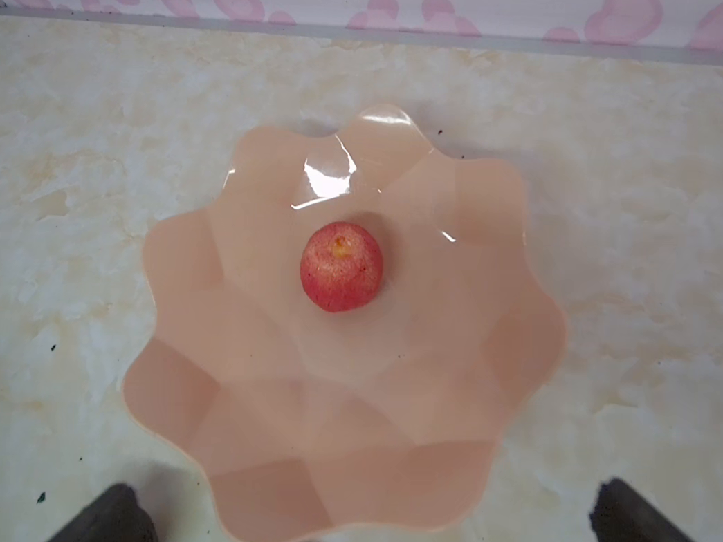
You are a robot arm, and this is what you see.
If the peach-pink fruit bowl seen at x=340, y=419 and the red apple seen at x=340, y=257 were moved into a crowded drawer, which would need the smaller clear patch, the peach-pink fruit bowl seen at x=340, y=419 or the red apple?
the red apple

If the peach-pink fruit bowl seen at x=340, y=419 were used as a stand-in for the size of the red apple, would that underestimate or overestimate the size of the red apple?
overestimate

